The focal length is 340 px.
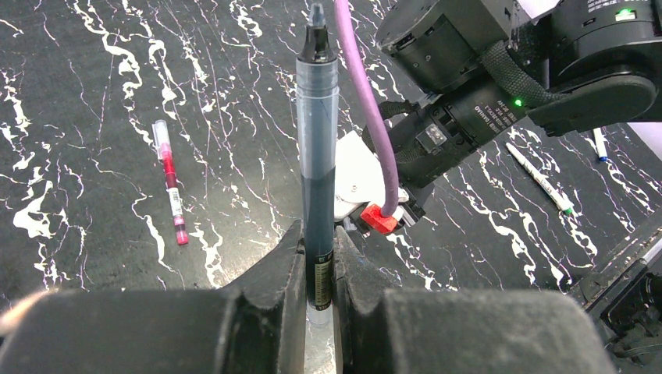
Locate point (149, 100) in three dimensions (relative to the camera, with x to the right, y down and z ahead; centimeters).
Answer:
(-20.3, -10.4, 38.8)

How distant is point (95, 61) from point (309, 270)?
423 mm

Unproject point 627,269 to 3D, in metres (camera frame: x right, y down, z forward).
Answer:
(0.420, 0.111, 0.463)

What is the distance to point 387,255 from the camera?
0.386m

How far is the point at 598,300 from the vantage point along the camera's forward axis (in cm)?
43.3

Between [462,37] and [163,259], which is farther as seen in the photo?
[163,259]

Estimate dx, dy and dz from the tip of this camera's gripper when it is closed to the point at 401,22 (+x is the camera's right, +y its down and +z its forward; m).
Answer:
(0.050, -0.121, 0.058)

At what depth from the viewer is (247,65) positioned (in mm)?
442

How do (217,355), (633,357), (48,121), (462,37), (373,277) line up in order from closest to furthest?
(217,355), (373,277), (462,37), (48,121), (633,357)

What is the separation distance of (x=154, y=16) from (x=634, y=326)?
28.73 inches

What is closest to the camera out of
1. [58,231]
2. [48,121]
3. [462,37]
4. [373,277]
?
[373,277]

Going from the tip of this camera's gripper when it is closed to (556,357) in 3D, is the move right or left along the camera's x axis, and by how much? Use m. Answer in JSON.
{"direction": "right", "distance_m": 0.023}

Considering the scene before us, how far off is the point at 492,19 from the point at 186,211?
1.020 feet

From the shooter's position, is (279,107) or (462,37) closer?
(462,37)

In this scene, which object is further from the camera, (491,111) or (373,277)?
(491,111)

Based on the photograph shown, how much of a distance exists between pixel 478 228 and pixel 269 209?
0.867ft

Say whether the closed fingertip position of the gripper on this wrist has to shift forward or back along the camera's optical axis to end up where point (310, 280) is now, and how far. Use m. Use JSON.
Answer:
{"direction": "back", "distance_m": 0.036}

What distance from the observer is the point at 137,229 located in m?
0.332

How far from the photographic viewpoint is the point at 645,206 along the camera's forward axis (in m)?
0.520

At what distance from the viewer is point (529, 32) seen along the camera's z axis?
0.702 feet

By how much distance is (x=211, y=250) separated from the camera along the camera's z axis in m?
0.342

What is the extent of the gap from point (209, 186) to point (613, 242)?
0.553 meters

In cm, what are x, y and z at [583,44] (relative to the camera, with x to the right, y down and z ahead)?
(13.8, -7.8, 17.8)

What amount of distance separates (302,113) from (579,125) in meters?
0.200

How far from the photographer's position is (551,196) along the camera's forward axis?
0.476 m

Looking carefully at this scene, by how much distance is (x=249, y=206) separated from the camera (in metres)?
0.369

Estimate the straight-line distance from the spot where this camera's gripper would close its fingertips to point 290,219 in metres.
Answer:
0.229
